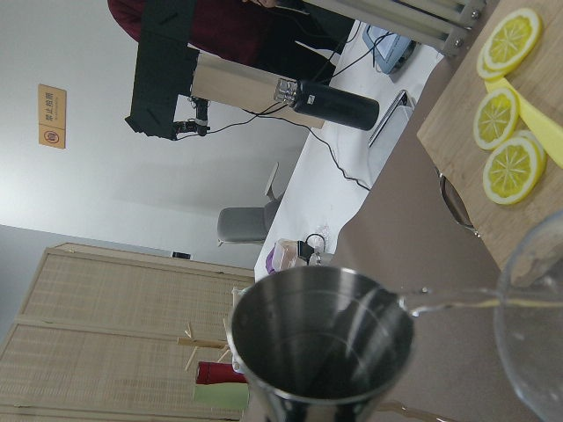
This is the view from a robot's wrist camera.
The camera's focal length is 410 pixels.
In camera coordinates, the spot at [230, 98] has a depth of 1.148 metres.
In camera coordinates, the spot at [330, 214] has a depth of 1.051 metres.
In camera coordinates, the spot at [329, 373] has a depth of 0.204 metres.
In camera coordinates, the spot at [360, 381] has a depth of 0.191 metres.
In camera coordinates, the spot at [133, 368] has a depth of 1.760 metres.
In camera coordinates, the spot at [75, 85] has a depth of 2.355 metres.
